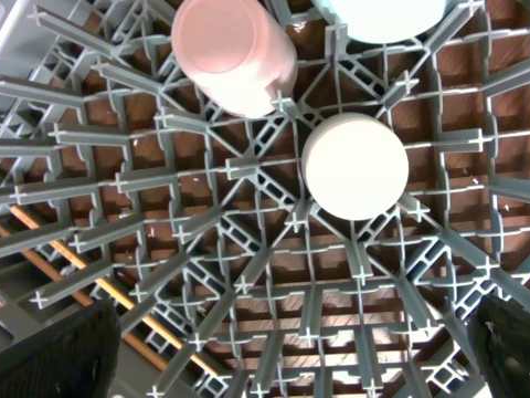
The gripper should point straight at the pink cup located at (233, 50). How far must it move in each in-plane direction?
3.1 centimetres left and 6.3 centimetres up.
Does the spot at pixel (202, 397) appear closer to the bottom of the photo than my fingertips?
Yes.
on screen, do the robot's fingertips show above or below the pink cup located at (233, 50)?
Below.
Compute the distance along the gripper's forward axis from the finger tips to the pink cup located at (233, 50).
Around 13.7 centimetres.
